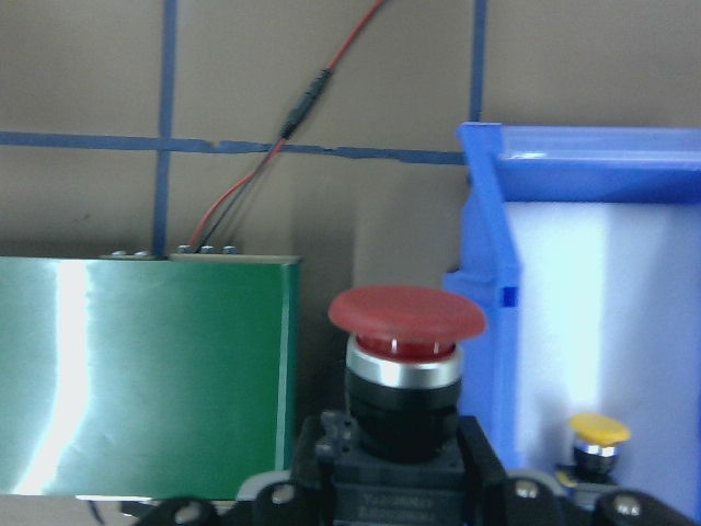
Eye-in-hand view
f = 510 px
Depth-wise, the red-capped button @ x=412, y=323 or the yellow mushroom cap @ x=597, y=430: which comes first?
Answer:
the red-capped button
longest dimension the red-capped button @ x=412, y=323
Answer:
4 cm
